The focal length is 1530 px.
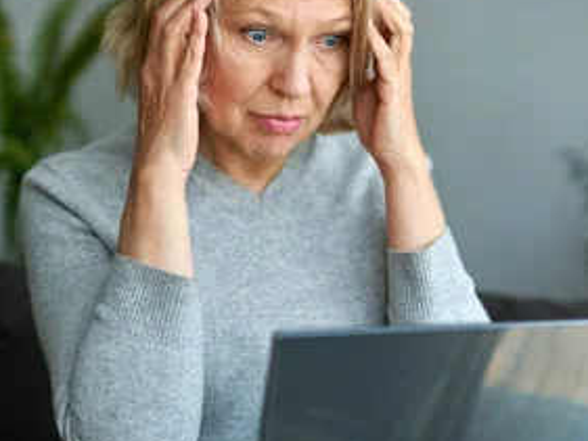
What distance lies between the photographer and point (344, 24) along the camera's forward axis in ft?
5.18

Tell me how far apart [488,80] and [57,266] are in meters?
2.51

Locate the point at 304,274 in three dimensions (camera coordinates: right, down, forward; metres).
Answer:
(0.01, 0.06, 1.63)

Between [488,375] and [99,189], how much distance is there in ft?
2.05

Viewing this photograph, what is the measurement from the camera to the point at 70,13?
12.9 feet

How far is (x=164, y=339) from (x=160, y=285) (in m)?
0.05

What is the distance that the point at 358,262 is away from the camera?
1.66 meters

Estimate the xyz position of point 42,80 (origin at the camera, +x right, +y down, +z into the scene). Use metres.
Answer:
(-0.62, -0.35, 3.89)

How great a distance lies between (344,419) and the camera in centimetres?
106

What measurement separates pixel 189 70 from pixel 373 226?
29cm

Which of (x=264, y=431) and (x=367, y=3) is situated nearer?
(x=264, y=431)

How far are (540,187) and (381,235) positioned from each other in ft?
7.42

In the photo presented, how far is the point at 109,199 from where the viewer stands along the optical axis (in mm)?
1611

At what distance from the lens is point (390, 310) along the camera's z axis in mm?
1610

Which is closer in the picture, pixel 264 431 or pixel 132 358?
pixel 264 431

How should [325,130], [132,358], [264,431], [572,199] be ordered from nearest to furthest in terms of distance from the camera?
[264,431] → [132,358] → [325,130] → [572,199]

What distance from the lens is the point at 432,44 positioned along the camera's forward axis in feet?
13.0

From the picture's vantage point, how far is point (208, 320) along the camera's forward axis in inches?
61.8

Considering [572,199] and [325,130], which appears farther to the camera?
[572,199]

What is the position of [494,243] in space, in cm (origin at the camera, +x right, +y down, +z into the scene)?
(52, 6, 394)

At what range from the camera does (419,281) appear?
62.1 inches

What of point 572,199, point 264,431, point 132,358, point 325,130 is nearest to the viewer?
point 264,431

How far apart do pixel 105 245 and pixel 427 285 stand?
0.33 m
